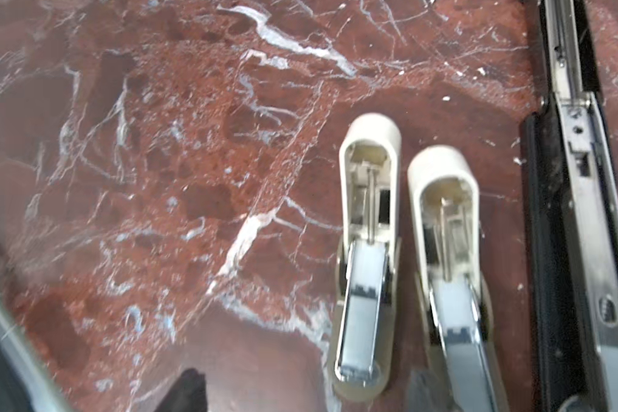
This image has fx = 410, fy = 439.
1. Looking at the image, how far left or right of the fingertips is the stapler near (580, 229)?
right 4.3 inches
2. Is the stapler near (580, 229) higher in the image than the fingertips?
yes
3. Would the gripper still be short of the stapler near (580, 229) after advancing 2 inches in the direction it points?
yes
